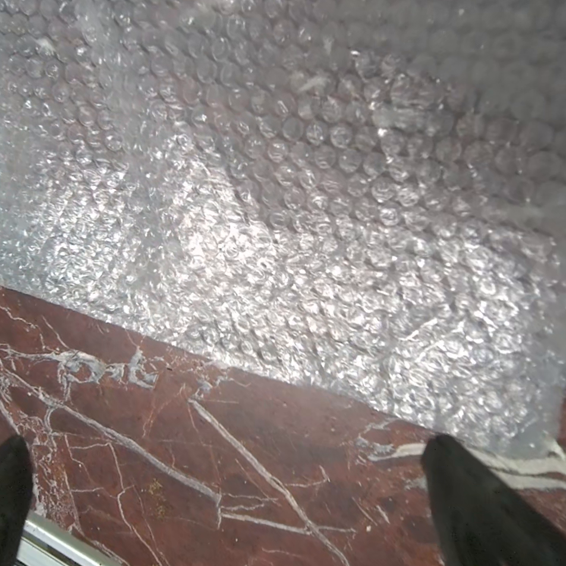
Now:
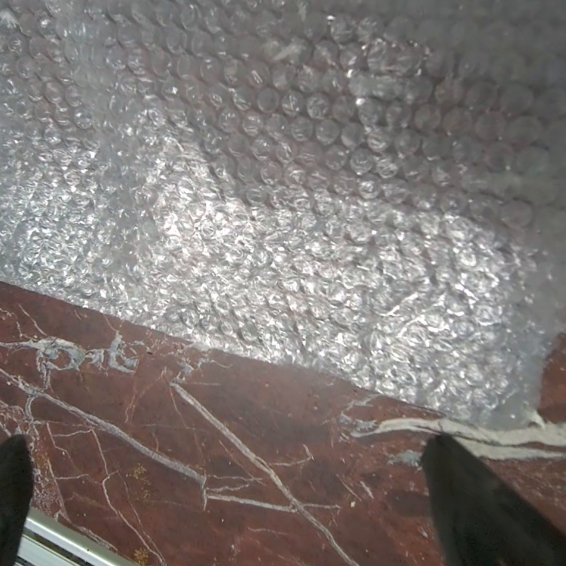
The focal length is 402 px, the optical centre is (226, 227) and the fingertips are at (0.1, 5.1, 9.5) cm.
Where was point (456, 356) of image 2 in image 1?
[475, 383]
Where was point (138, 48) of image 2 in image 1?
[170, 77]
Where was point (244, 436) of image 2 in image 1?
[260, 455]
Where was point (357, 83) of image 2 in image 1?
[379, 115]
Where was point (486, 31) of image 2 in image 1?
[506, 70]
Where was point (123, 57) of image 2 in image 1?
[156, 86]
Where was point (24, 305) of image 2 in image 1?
[48, 318]
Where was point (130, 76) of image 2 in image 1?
[161, 103]
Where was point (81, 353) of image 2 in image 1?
[101, 367]
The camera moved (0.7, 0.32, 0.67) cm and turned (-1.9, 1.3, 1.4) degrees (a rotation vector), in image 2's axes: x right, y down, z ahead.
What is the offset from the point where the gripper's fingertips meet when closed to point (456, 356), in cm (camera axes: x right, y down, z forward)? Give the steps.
Match in image 1: (475, 383)
Lens distortion: small
Without the rotation = (475, 383) rotated by (1.9, -1.3, -1.4) degrees = (463, 360)
Shift in x = 463 − 456 = 7 px, too small to triangulate
Estimated depth ≈ 17.6 cm
Right of the camera ≈ 10.1 cm
Down from the camera ≈ 5.3 cm
From the fingertips = (right, down, depth) − fingertips = (10.1, 5.3, 17.6) − (0.1, 5.1, 9.5) = (10.0, 0.2, 8.1) cm
If I closed now, would that point be between the fingertips? no
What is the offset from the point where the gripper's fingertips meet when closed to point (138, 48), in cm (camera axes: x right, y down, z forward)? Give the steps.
Match in image 1: (170, 77)
Lens distortion: small
Without the rotation = (170, 77) rotated by (1.9, -1.3, -1.4) degrees = (156, 63)
Shift in x = 156 − 138 = 18 px
Pixels from centre = 156 − 226 = -70 px
Depth = (focal length × move right − pixels from centre × move ahead) ÷ shift = (402 × 0.7 − (-70) × 0.67) ÷ 18 = (281.4 − (-46.9)) ÷ 18 = 328.3 ÷ 18 = 18.2 cm
Right of the camera ≈ -4.0 cm
Down from the camera ≈ -7.6 cm
From the fingertips = (right, down, depth) − fingertips = (-4.0, -7.6, 18.2) − (0.1, 5.1, 9.5) = (-4.1, -12.7, 8.7) cm
If I closed now, would that point be between the fingertips? no
